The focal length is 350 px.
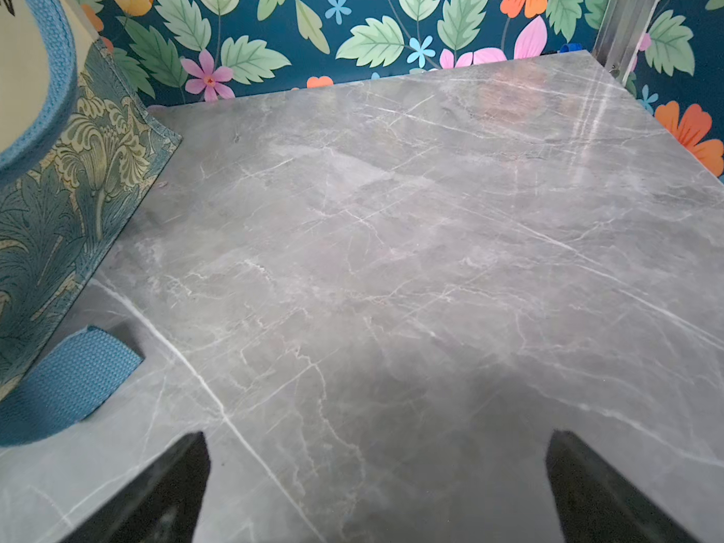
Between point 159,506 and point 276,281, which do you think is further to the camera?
point 276,281

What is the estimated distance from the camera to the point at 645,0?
327 millimetres

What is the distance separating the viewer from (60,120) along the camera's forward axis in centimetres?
21.1

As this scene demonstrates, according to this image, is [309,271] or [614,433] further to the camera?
[309,271]

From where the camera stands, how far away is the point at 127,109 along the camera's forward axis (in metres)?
0.292

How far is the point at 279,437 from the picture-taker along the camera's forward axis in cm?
17.3

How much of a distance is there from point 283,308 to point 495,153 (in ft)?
0.664

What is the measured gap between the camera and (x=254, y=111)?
0.373 m

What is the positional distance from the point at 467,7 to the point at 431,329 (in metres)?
0.321

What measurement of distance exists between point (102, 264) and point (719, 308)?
0.390 meters

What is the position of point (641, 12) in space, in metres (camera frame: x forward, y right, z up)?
(0.333, 0.279, 0.241)

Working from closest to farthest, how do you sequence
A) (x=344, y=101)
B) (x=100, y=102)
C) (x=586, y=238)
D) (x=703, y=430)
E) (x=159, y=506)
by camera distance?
(x=159, y=506), (x=703, y=430), (x=586, y=238), (x=100, y=102), (x=344, y=101)

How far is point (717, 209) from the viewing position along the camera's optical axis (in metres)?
0.222

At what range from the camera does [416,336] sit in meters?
0.195

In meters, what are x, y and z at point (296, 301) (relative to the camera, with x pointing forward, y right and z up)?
(0.218, -0.041, -0.017)

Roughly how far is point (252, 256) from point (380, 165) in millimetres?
125

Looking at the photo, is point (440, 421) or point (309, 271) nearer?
point (440, 421)

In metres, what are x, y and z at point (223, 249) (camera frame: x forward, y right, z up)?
(0.252, -0.100, 0.016)

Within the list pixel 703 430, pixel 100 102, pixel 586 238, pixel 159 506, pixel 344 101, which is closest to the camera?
pixel 159 506

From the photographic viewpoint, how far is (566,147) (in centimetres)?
27.3

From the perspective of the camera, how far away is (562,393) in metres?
0.169

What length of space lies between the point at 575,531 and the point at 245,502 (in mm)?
132

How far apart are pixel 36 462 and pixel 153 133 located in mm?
260
